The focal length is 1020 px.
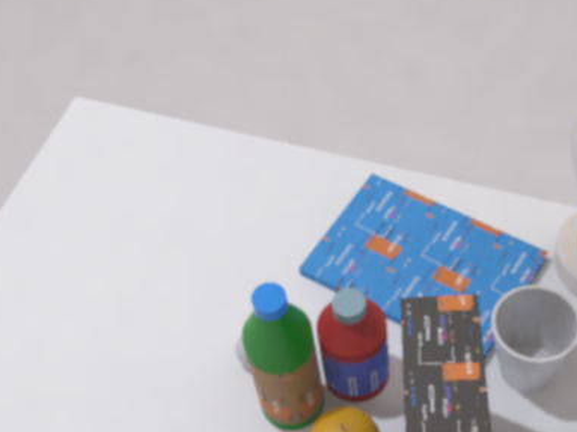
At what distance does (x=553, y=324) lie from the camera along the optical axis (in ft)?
3.182

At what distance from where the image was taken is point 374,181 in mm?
1140

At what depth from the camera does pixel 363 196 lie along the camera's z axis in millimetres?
1129

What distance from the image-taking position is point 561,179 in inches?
89.87

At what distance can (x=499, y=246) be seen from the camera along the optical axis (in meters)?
1.069

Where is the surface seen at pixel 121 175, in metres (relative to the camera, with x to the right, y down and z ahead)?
(-0.194, -0.047, 1.204)

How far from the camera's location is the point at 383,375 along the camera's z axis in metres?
0.977

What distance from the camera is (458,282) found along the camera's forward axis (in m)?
1.048

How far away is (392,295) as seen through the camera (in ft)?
3.436

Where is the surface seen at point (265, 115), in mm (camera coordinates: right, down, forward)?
(-54, -247, 2499)

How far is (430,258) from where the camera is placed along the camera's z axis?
107.0 cm

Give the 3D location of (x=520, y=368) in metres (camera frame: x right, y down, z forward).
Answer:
(0.214, 0.140, 0.926)
